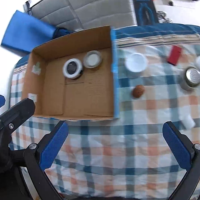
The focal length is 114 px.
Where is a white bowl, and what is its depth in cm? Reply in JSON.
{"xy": [136, 62], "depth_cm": 31.4}
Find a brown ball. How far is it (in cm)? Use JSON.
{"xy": [138, 91], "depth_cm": 30.8}
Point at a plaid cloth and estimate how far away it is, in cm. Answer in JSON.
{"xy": [134, 148], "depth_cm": 28.9}
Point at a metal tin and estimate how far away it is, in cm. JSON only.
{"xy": [192, 78], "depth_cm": 25.6}
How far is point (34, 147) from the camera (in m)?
0.065
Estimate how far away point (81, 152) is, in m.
0.313
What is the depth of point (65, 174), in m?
0.304
